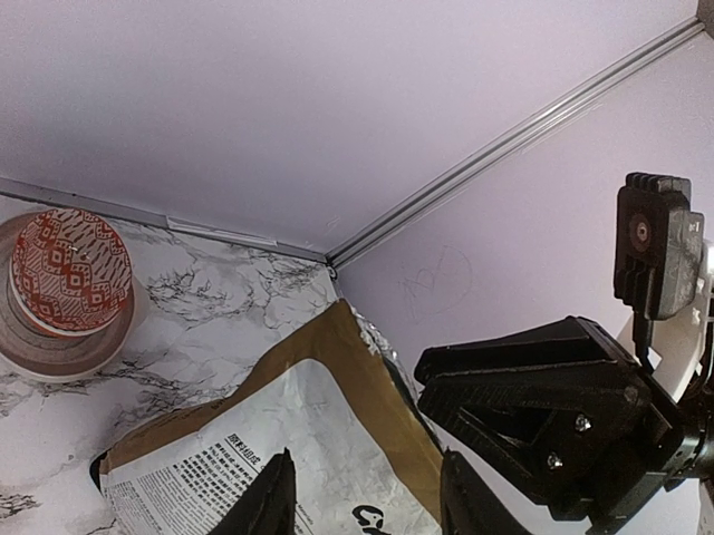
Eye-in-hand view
What is the depth separation between the spot at (423,417) and the spot at (158,362), the farther of the two? No need to be exact.
=> Approximately 22 centimetres
Checking: how far is the spot at (148,417) from my camera right now? No need to be exact.
=> Approximately 33 centimetres
I want the one farther from the camera, the spot at (450,255) or the spot at (269,197).
=> The spot at (450,255)
